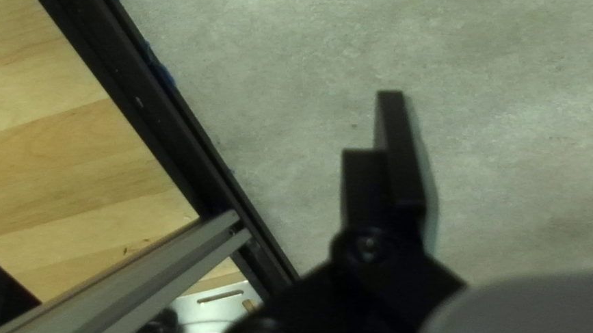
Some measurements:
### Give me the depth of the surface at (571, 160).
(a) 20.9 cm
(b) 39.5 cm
(b) 39.5 cm

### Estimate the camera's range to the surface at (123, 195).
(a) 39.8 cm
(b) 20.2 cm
(a) 39.8 cm

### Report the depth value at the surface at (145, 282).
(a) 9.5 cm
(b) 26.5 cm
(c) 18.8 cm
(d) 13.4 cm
(b) 26.5 cm

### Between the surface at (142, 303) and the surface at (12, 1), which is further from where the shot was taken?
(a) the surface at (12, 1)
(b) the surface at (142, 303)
(a) the surface at (12, 1)

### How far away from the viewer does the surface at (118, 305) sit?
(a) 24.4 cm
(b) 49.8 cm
(a) 24.4 cm

